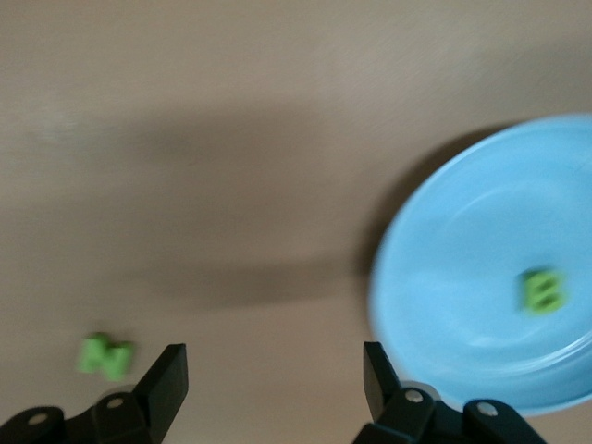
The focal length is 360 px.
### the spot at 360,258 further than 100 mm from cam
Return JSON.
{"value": true}

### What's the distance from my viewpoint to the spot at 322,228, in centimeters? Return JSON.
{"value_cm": 22.7}

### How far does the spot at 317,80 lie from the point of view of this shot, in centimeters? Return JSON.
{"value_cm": 20.1}

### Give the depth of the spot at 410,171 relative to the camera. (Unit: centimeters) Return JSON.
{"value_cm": 21.6}

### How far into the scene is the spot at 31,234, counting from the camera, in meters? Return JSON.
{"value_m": 0.231}

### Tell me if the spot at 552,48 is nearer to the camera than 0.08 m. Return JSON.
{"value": false}

